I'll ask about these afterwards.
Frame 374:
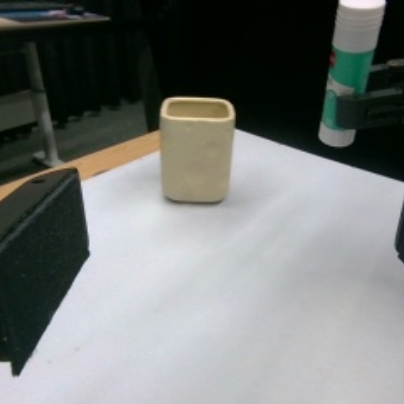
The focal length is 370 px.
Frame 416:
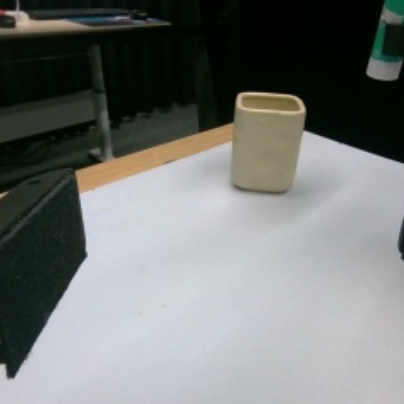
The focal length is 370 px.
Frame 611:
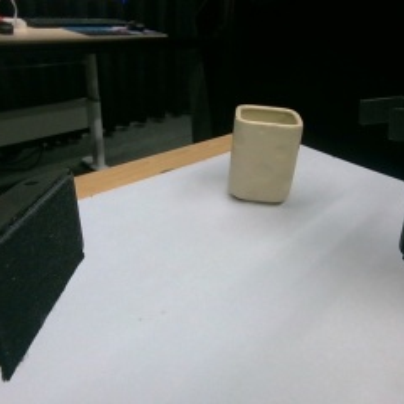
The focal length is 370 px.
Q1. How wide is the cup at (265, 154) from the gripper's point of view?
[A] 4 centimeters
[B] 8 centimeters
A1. B

